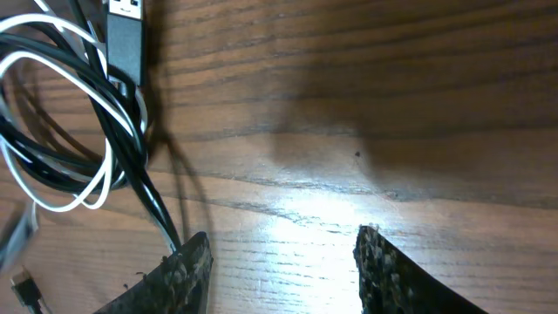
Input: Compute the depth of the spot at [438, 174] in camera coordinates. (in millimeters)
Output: 109
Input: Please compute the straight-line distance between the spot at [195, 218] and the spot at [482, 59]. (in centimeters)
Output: 14.3
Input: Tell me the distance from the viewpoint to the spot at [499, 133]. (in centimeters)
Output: 10.0
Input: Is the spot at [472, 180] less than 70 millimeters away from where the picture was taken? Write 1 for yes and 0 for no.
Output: 0
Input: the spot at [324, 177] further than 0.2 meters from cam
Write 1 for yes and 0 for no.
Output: 0
